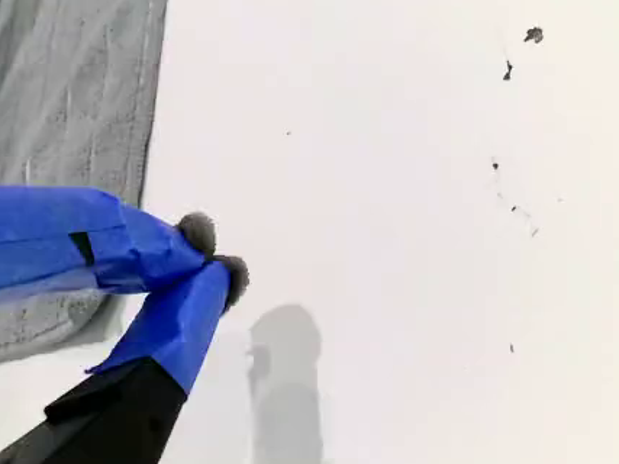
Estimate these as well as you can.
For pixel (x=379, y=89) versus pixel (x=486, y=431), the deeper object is pixel (x=379, y=89).
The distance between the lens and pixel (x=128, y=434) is 8.8 centimeters.
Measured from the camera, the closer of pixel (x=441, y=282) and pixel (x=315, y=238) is pixel (x=441, y=282).
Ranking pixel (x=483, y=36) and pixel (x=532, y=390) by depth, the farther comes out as pixel (x=483, y=36).
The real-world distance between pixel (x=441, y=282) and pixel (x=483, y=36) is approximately 5.1 centimeters.
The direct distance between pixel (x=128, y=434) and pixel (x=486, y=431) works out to 6.2 centimeters.
